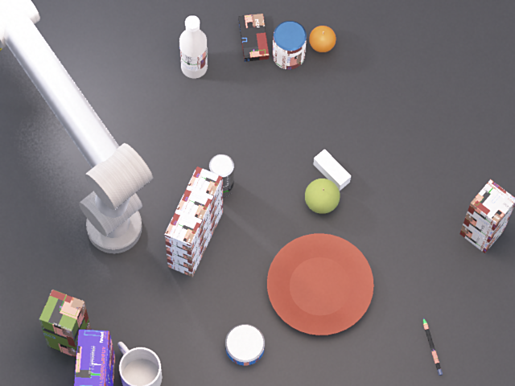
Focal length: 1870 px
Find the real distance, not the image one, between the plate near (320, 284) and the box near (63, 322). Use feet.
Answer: Around 2 feet.
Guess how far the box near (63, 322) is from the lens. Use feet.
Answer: It's roughly 13 feet from the lens.
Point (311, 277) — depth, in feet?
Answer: 13 feet, roughly.
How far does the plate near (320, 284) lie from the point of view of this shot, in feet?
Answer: Close to 13 feet.
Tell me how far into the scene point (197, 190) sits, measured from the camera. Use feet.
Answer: Its depth is about 13 feet.
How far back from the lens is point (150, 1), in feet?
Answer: Somewhere near 14 feet.
